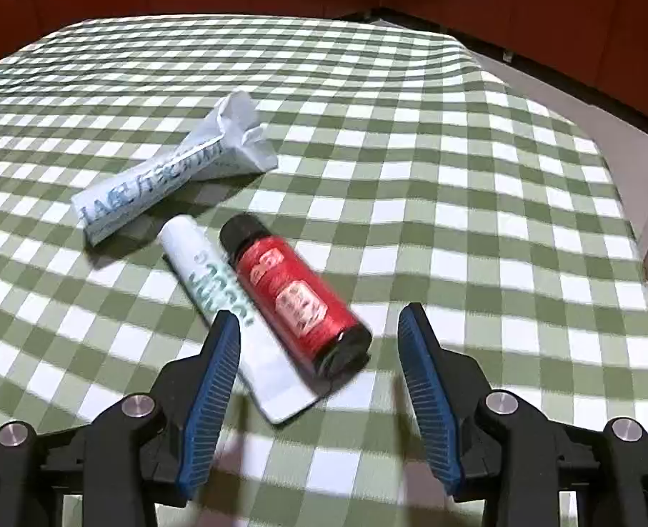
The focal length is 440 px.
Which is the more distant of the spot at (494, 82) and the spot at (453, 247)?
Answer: The spot at (494, 82)
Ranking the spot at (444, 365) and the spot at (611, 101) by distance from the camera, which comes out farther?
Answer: The spot at (611, 101)
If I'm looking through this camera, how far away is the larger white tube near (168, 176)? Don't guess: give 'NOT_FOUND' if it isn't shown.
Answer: 18.2 centimetres
